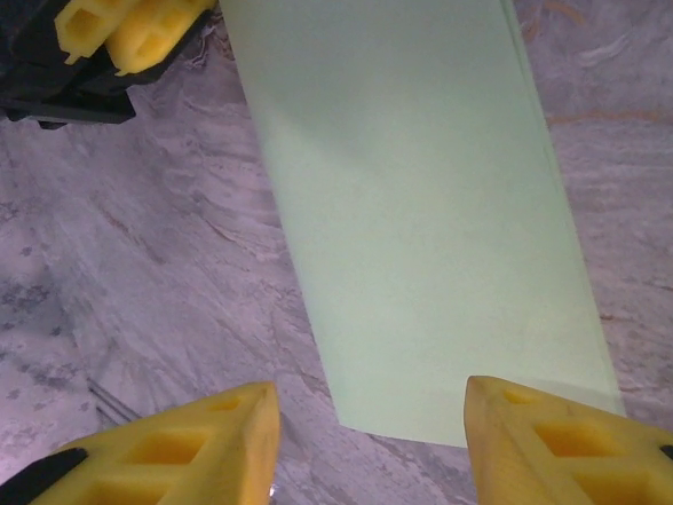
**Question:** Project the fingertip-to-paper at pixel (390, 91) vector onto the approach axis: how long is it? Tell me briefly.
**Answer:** Approximately 53 mm.

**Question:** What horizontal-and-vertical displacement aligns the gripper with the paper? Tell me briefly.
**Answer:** It needs 5 mm to the right and 55 mm up.

